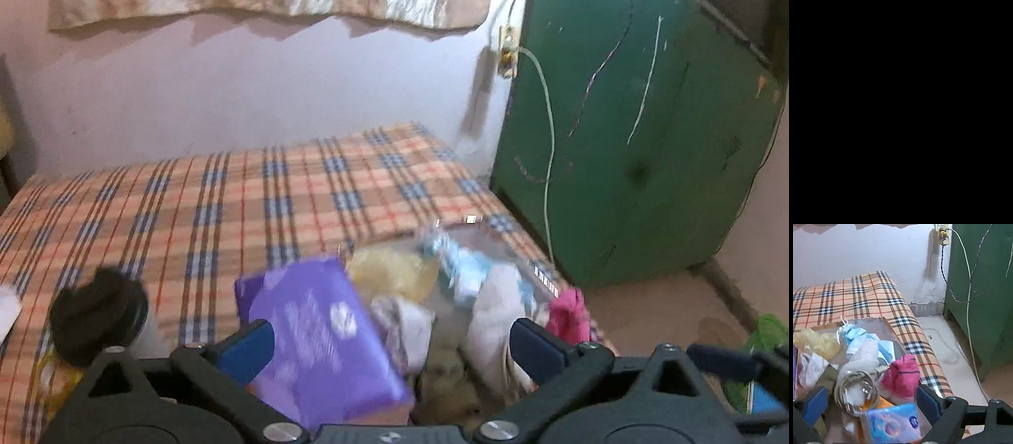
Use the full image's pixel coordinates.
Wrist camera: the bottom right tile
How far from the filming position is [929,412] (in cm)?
10.8

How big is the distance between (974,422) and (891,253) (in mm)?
1085

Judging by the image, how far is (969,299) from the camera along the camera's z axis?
949 millimetres

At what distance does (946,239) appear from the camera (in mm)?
948

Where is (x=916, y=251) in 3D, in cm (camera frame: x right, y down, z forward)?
(8.7, -46.8, 107.3)

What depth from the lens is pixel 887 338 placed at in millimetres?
408

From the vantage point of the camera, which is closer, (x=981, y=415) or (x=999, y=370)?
(x=981, y=415)

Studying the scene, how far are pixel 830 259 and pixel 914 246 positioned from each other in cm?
47.1

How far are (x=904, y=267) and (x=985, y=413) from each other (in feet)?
3.651

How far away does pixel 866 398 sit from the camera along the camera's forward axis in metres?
0.261

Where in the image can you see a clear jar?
[857,392]

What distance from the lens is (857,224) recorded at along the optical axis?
3.000 ft

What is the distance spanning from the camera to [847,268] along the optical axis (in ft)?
3.423

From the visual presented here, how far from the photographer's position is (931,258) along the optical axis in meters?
1.114

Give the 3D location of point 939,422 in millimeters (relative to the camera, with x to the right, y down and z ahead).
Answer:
(15, 34, 72)

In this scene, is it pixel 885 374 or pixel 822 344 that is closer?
pixel 885 374

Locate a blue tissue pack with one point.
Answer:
[891, 424]

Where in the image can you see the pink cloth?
[901, 375]

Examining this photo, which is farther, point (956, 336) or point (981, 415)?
point (956, 336)

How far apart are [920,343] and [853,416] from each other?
229 millimetres
